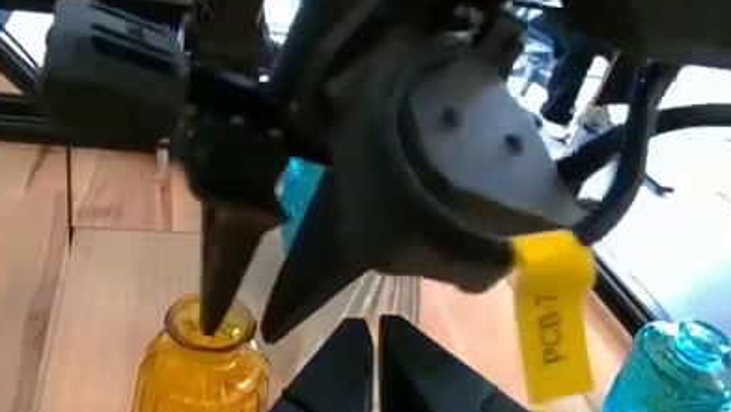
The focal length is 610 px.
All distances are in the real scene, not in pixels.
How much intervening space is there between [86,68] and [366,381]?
0.354ft

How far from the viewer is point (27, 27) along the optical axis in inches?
33.80

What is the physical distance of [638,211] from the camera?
3.10 metres

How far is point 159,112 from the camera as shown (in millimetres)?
152

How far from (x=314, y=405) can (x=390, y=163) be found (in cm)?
9.1

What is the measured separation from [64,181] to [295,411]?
563 mm

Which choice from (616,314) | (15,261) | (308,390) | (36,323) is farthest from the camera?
(616,314)

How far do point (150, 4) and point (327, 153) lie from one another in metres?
0.86

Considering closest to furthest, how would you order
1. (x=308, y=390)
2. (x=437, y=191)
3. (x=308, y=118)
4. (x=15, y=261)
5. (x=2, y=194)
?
(x=308, y=390) → (x=437, y=191) → (x=308, y=118) → (x=15, y=261) → (x=2, y=194)

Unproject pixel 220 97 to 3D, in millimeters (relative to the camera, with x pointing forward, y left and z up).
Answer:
(181, 44, 32)

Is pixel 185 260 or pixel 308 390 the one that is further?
pixel 185 260

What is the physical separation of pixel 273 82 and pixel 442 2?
0.06m

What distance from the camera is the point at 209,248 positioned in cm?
20.2

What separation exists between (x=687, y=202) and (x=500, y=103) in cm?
356.6

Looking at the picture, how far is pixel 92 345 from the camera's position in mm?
345

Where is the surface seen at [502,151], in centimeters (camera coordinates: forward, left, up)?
(15.0, -3.3, 1.3)

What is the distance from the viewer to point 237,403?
0.24 m

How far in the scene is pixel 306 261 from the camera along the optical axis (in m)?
0.23

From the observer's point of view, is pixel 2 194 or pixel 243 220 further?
pixel 2 194

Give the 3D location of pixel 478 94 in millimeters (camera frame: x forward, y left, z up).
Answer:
(159, -28, 28)

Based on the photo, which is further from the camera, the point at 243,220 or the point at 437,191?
the point at 243,220

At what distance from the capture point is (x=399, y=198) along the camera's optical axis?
0.487 feet

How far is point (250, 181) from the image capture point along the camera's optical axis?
184 millimetres
